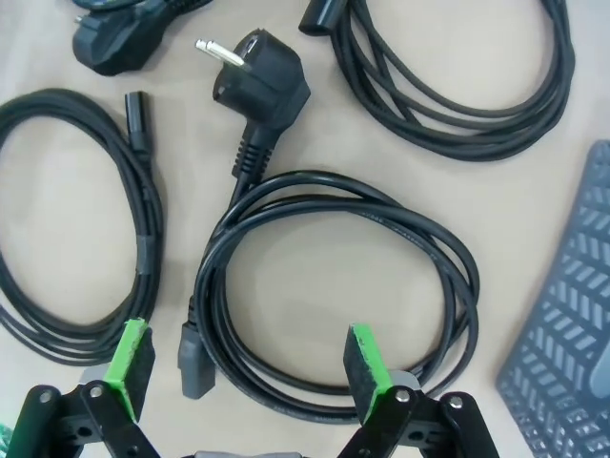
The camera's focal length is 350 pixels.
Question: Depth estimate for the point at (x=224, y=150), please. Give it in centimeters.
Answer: The point at (x=224, y=150) sits about 17 cm away.

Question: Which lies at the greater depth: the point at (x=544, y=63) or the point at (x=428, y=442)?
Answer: The point at (x=544, y=63) lies farther out.

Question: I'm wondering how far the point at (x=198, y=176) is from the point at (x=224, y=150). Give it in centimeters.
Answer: Straight line: 2 cm.

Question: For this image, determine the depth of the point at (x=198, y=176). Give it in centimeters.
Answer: 17 cm from the camera.

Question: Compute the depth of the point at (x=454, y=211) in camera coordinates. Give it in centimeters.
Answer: Approximately 18 cm.

